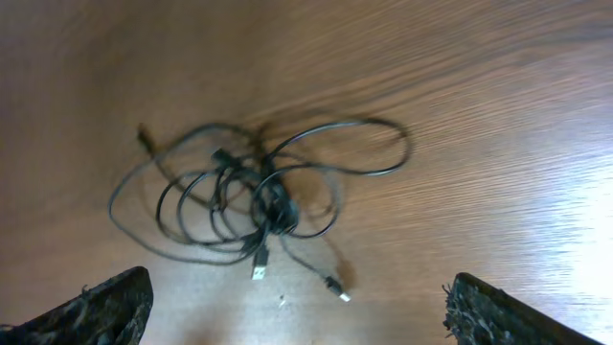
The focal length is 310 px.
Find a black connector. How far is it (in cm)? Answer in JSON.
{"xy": [332, 286], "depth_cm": 31.9}
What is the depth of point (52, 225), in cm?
47.3
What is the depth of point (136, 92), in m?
0.328
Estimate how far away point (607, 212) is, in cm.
21.7
